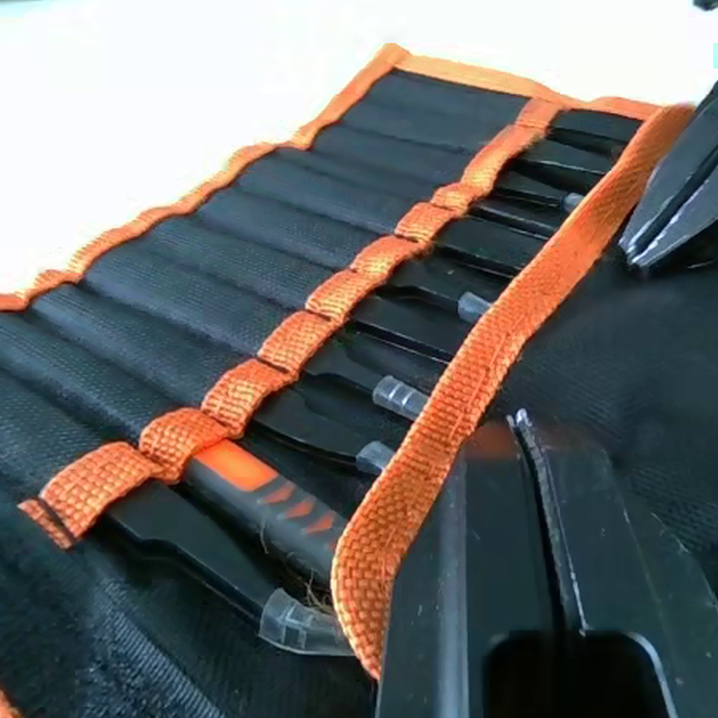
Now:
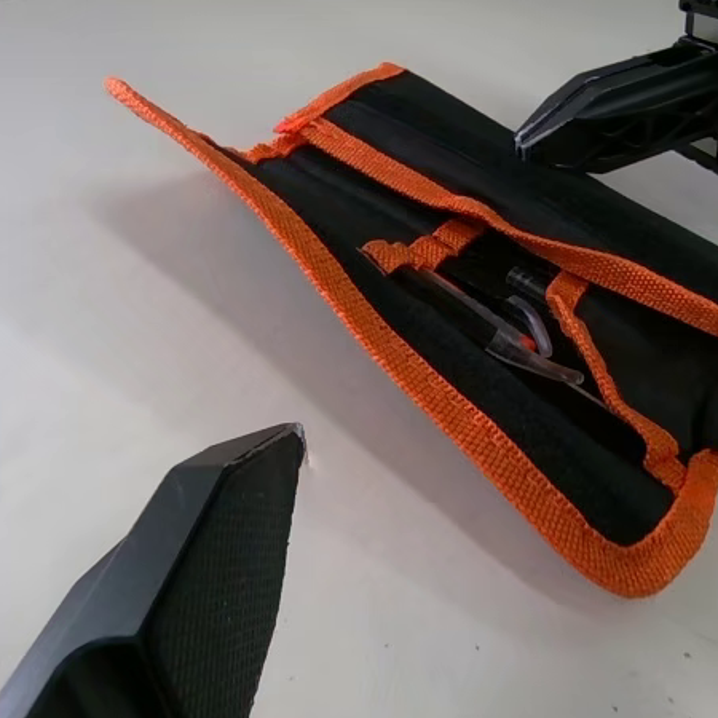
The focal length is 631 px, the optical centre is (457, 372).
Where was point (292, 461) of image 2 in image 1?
on the gripper
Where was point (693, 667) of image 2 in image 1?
out of view
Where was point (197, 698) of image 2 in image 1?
on the gripper
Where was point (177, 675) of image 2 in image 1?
on the gripper
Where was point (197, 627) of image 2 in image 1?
on the gripper
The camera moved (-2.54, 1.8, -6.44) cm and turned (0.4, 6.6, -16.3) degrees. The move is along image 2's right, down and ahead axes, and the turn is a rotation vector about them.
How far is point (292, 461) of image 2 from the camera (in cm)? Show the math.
Match in image 1: it moves with the camera, so can't triangulate
Estimated depth ~ 9.7 cm
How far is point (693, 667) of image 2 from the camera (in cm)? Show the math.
Match in image 1: out of view, so can't triangulate
Estimated depth ~ 14.0 cm
